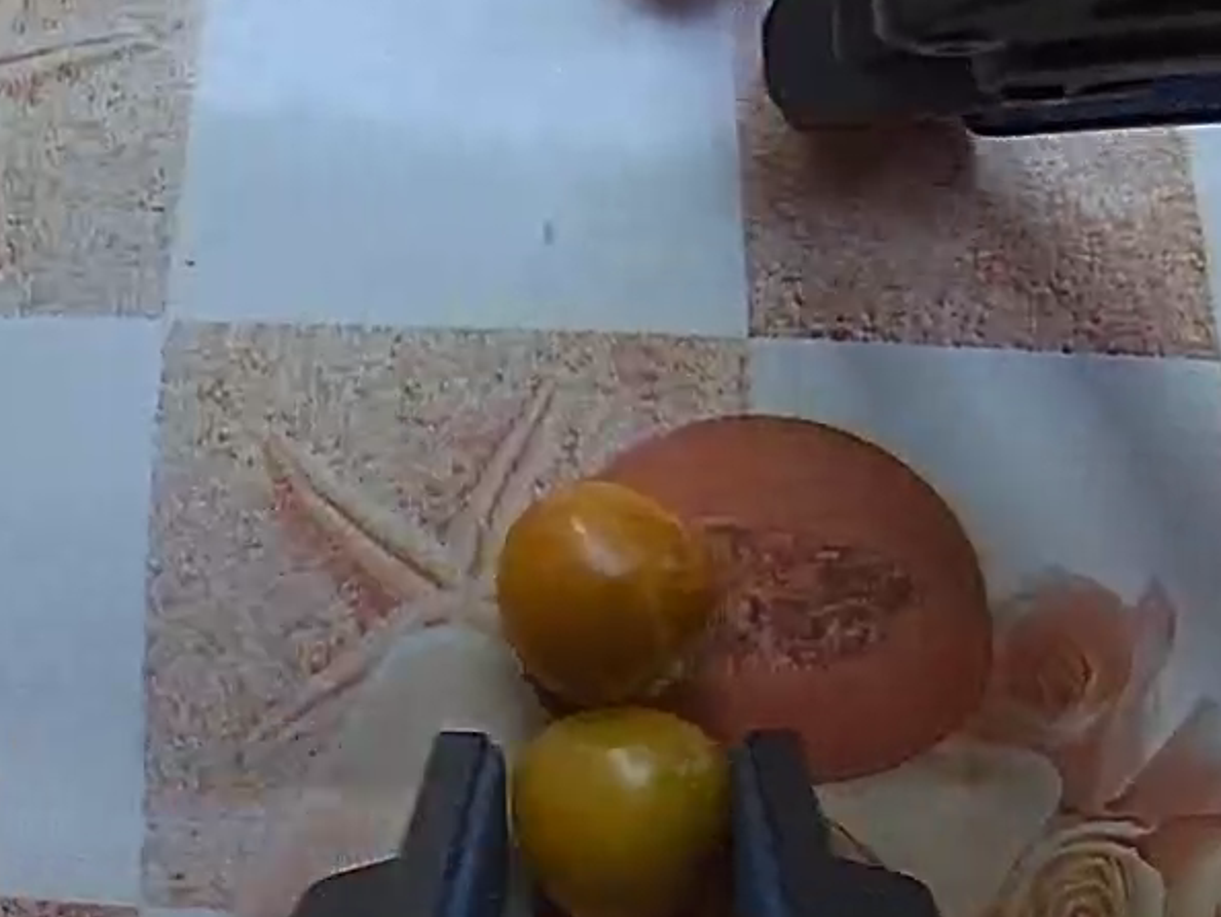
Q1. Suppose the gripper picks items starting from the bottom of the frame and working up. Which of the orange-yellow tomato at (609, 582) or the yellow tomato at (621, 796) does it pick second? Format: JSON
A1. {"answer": "the orange-yellow tomato"}

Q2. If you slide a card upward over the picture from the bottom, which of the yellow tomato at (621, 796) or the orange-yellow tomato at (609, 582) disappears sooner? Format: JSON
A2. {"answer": "the yellow tomato"}

